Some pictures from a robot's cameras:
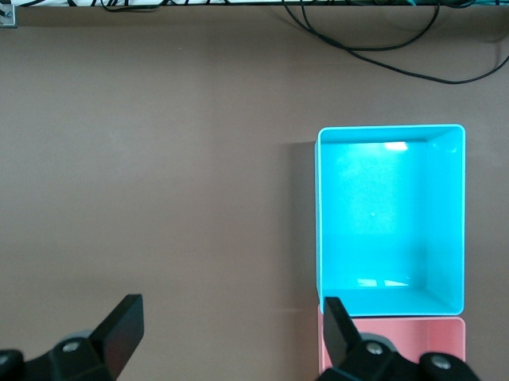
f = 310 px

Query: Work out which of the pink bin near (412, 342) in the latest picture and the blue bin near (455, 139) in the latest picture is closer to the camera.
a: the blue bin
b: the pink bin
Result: a
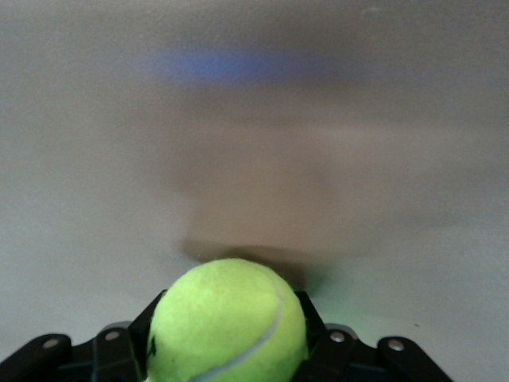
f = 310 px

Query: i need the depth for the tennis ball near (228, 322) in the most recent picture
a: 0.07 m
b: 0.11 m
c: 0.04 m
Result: b
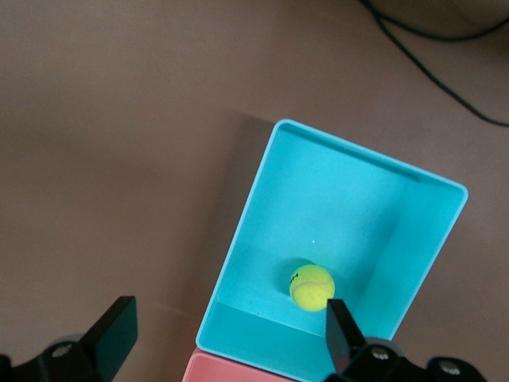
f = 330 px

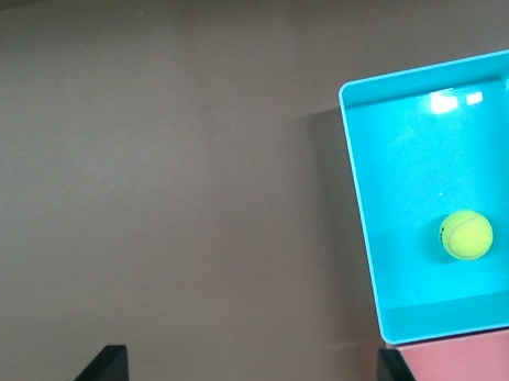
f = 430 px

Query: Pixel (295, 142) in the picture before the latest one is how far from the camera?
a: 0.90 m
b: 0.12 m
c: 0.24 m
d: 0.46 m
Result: d
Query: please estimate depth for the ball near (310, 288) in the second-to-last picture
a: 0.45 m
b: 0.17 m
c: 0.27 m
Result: a
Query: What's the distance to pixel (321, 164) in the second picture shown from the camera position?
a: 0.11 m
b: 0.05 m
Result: a
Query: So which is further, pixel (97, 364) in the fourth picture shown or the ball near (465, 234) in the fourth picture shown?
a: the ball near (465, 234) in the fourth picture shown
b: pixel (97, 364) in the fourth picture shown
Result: a
